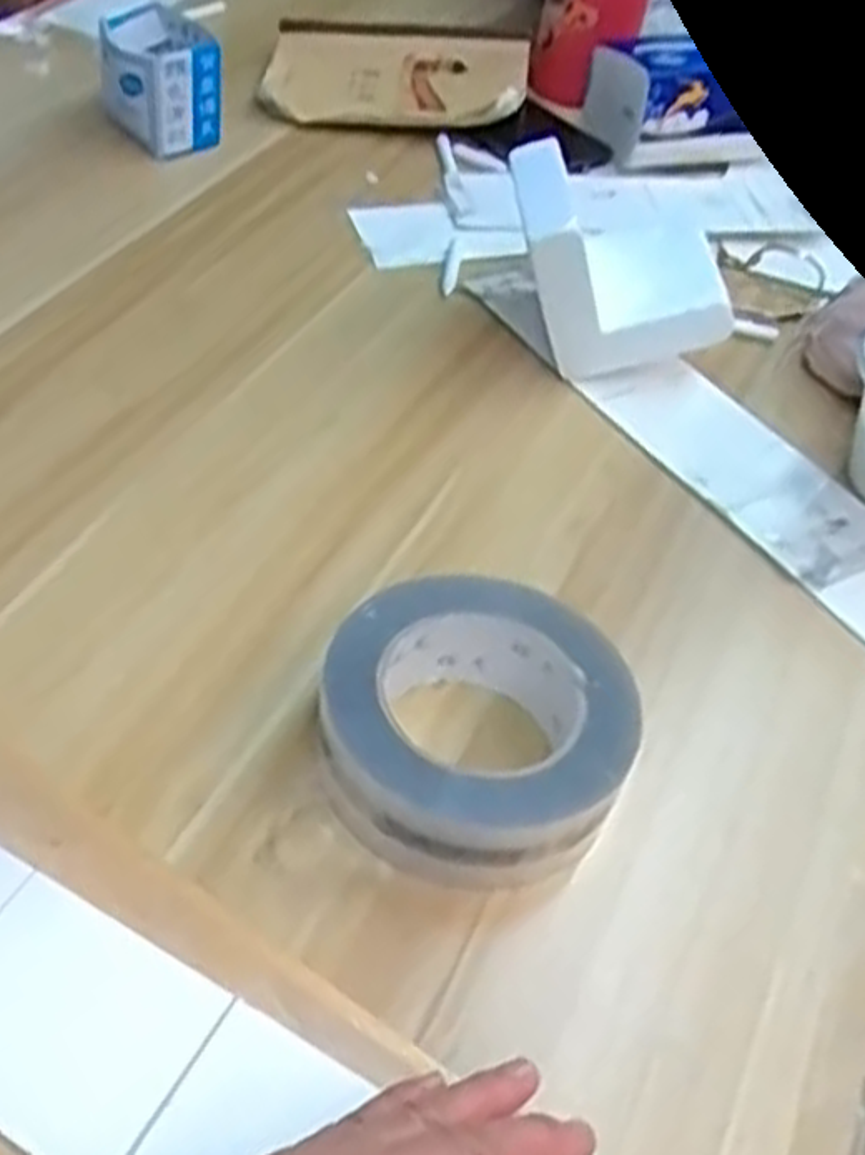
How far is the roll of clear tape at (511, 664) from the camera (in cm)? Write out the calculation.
Opposite edges: (319, 725), (642, 725)
Real size ≈ 12.6 cm
Size in pixels = 642 − 319 = 323 px
Focal length ≈ 1130 px
Distance from the camera = focal length × real size / size in pixels = 1130 × 12.6 / 323 = 44.1 cm
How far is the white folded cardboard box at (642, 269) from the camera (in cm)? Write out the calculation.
Opposite edges: (550, 138), (610, 373)
Real size ≈ 13.7 cm
Size in pixels = √((610 − 550)² + (373 − 138)²) = 243 px
Distance from the camera = focal length × real size / size in pixels = 1130 × 13.7 / 243 = 63.7 cm
